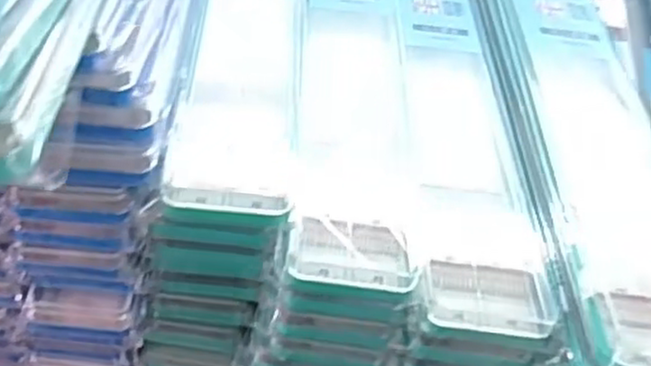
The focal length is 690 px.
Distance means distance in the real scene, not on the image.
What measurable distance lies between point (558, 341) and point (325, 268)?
0.11m

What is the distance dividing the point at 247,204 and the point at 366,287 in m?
0.06

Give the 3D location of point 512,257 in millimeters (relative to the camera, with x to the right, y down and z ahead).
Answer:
(88, 34, 352)

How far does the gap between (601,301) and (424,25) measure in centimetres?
22.7

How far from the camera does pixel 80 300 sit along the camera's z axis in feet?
1.20

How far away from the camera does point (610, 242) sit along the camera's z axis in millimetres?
343

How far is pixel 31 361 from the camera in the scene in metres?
0.39

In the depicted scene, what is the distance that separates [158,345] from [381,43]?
224mm

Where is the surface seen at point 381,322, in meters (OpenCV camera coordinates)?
(0.025, 0.063, 0.335)

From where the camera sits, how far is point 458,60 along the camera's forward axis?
1.480 ft

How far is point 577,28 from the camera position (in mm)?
445

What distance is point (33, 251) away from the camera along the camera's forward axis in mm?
327

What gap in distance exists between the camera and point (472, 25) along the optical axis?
0.47 m

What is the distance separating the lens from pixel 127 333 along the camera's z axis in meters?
0.36

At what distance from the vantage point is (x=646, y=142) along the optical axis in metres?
0.40

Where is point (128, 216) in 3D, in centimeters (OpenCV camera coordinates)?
(-8.6, 1.4, 29.6)
